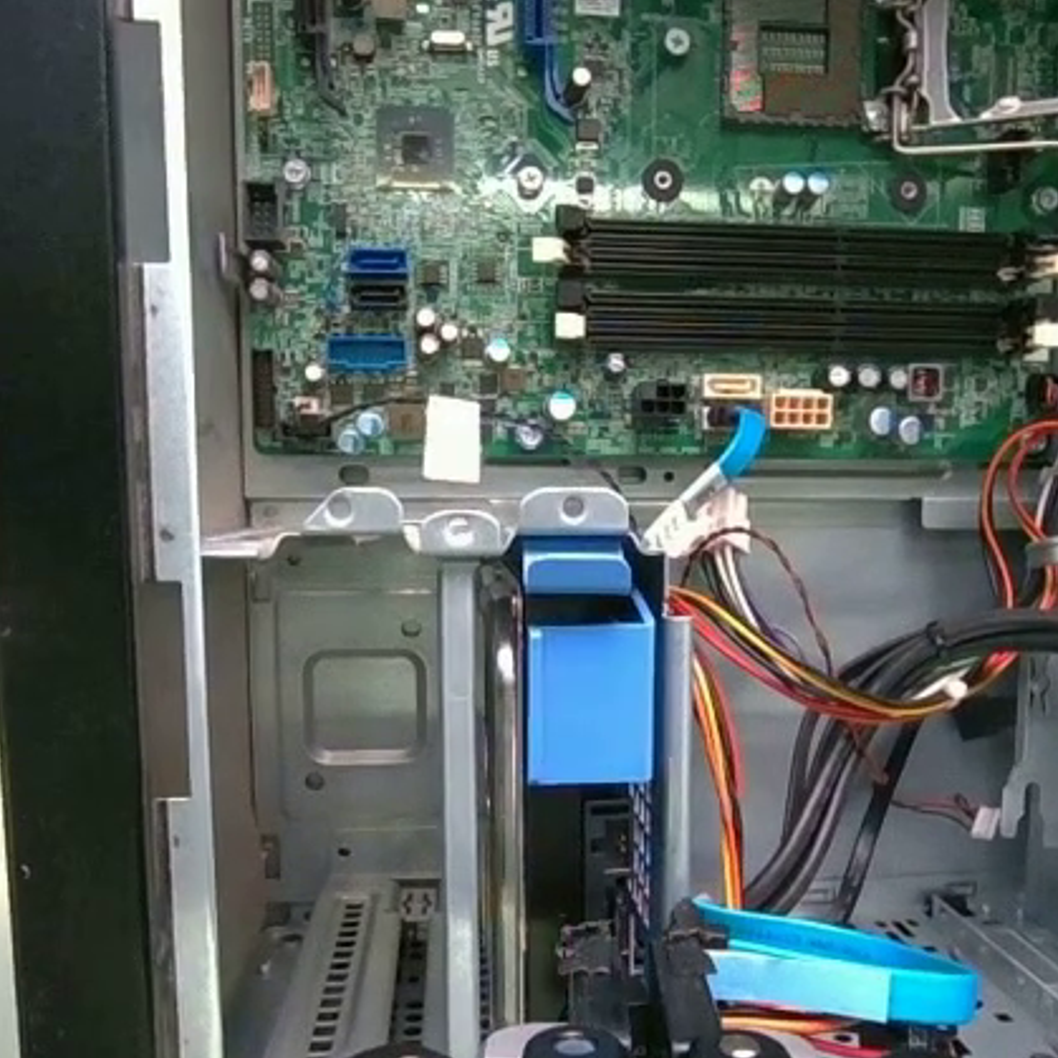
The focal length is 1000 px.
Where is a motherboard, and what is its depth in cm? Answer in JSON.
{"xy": [617, 218], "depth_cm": 29.6}
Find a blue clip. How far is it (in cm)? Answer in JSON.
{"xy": [791, 963], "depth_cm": 16.7}
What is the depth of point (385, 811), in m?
0.322
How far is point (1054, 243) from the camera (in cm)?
29.8
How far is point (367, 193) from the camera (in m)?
0.288
